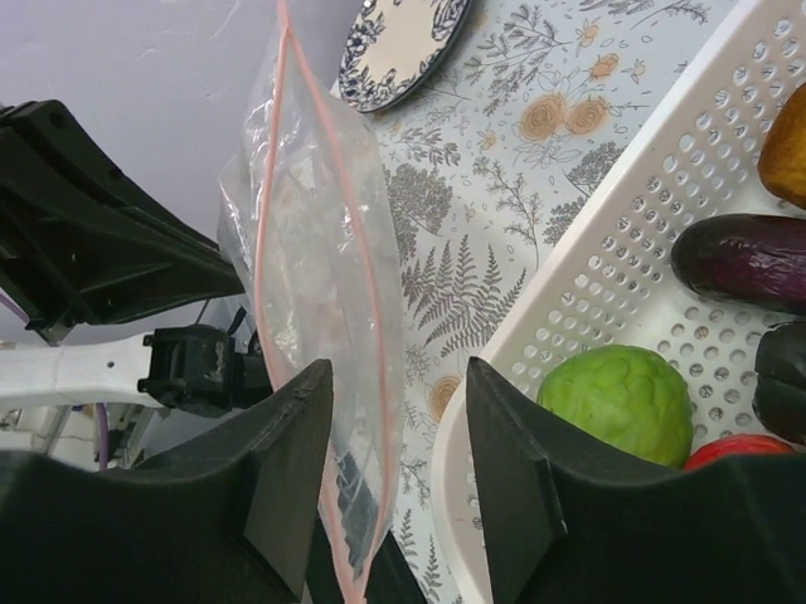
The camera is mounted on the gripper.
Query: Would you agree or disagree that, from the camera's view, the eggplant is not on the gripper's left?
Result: agree
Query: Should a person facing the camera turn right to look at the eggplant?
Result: no
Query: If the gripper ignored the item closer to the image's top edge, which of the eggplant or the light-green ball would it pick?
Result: the light-green ball
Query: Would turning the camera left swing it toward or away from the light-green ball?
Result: away from
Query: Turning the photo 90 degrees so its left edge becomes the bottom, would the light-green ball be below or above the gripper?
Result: above
